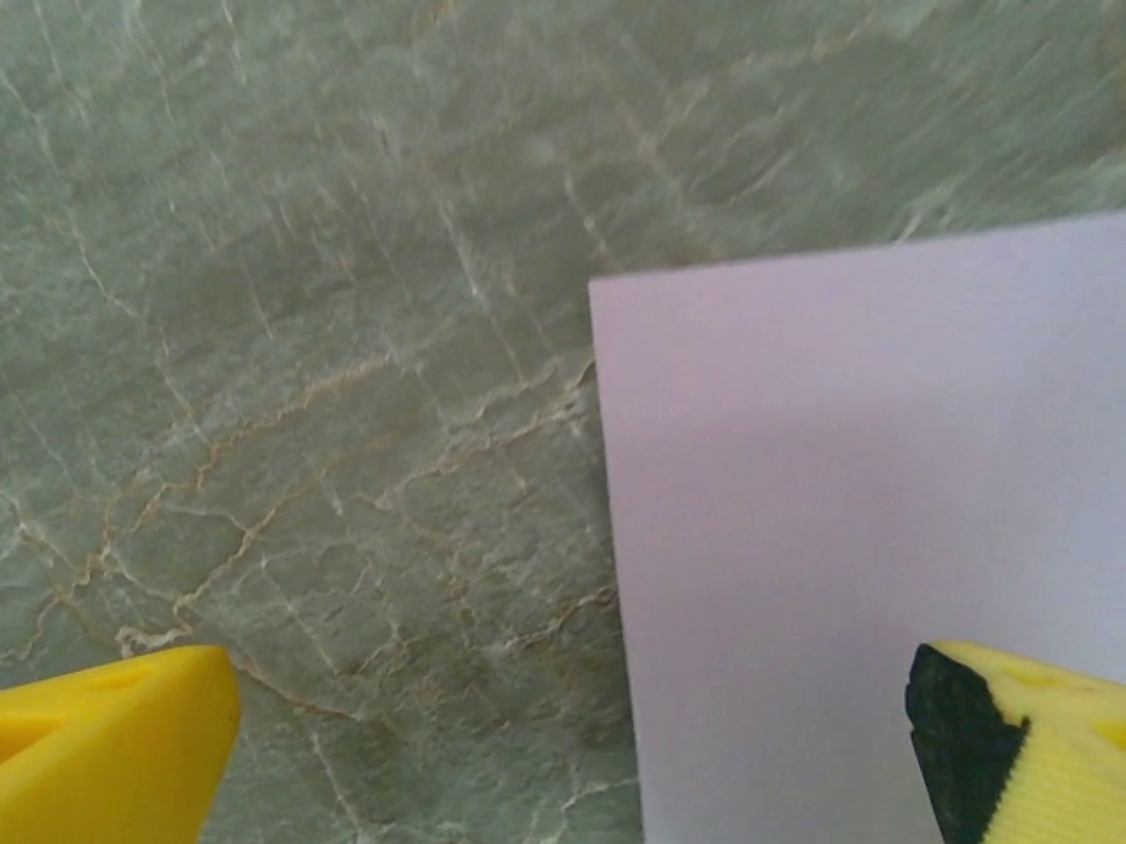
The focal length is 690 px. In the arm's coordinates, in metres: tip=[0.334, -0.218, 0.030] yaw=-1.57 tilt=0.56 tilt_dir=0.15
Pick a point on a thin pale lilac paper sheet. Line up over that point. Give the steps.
Thin pale lilac paper sheet: at (866, 447)
Going straight down, the gripper lands at: (574, 653)
Gap right in the picture ≈ 0.046 m
Gap up in the picture ≈ 0.031 m
Picture right, in the arm's axes = (cos(yaw), sin(yaw)) = (cos(-1.57), sin(-1.57)) = (0.001, -1.000)
Picture up, in the arm's axes = (-sin(yaw), cos(yaw)) = (1.000, 0.001)
Move = gap right · picture right + gap up · picture up = 0.046 · (0.001, -1.000) + 0.031 · (1.000, 0.001) = (0.031, -0.046) m
Goal = tip + move = (0.334, -0.218) + (0.031, -0.046) = (0.365, -0.264) m
Length of the move = √(0.031² + (-0.046)²) = 0.055 m
Lined up before the move (within 0.02 m)? 0.055 ≥ 0.02, so no
